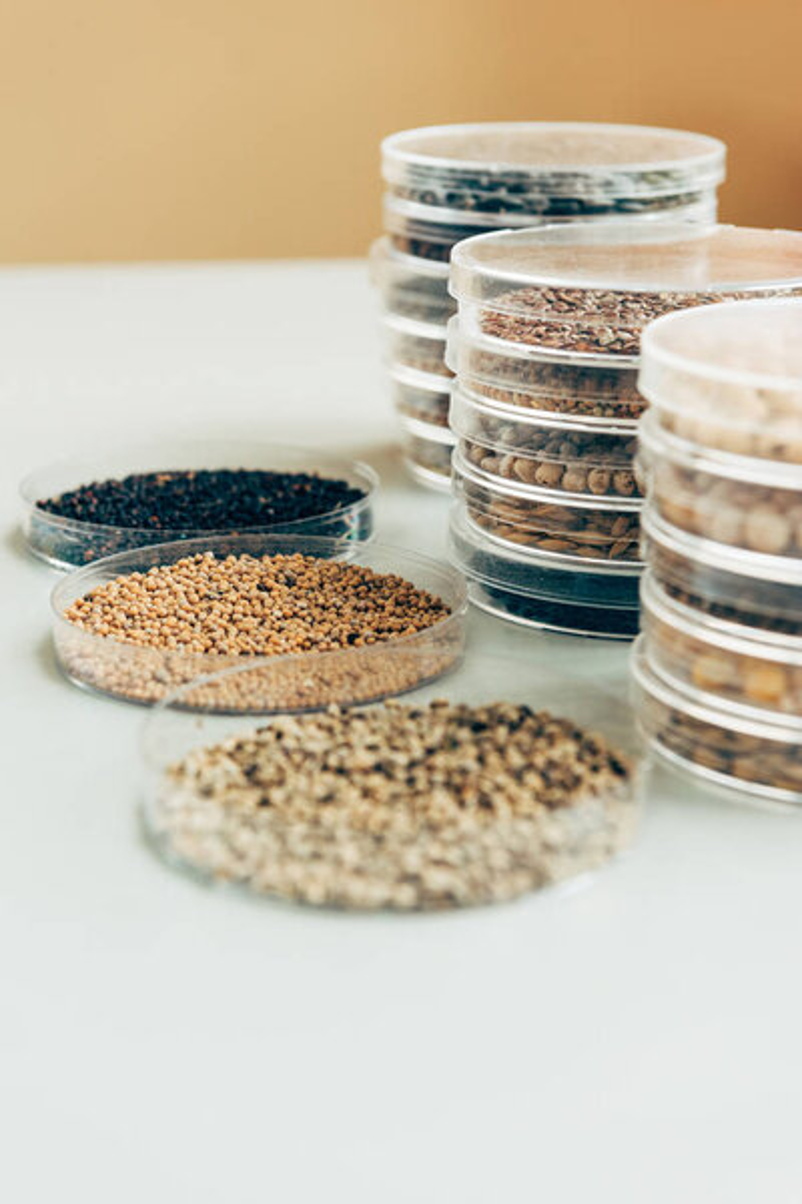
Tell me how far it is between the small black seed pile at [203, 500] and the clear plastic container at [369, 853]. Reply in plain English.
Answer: About 19.1cm.
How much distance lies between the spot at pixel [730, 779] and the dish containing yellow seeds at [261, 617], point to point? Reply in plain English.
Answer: About 12.0cm, straight-line.
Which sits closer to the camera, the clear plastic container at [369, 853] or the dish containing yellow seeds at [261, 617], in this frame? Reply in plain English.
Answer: It's the clear plastic container.
